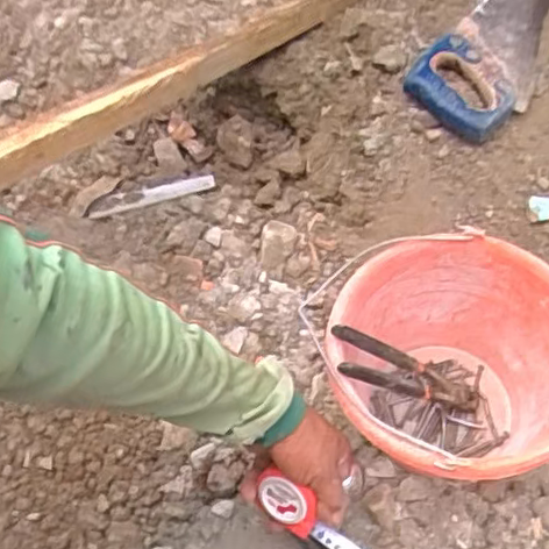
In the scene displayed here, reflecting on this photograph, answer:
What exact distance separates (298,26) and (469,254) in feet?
1.286

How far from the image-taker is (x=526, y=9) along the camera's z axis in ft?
3.071

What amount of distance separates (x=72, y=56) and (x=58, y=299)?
601mm

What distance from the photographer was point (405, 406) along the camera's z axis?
721 millimetres

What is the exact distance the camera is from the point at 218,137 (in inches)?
34.87

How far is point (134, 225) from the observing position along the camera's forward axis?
33.09 inches

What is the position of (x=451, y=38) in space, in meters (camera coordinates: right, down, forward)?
(0.217, -0.281, 0.869)

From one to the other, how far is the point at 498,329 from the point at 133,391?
41.0 cm

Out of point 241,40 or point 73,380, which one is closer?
point 73,380

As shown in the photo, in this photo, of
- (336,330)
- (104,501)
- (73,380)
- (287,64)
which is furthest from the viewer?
(287,64)

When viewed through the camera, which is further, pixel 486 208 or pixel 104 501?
pixel 486 208

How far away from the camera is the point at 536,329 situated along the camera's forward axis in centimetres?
66.8

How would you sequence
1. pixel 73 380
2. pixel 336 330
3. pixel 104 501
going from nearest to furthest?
pixel 73 380 < pixel 336 330 < pixel 104 501

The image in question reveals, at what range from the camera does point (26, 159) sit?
70.0 centimetres

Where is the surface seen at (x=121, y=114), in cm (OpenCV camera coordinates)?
(-15.2, -15.7, 74.2)

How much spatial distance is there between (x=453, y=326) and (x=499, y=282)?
0.083m

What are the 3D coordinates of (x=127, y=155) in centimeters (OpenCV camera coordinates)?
(-17.9, -14.2, 90.3)

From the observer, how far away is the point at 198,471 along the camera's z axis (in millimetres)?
703

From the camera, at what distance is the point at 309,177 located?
87.8 centimetres

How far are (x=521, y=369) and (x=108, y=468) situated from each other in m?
0.440

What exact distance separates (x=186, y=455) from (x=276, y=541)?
5.22 inches

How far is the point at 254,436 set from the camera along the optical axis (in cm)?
53.1
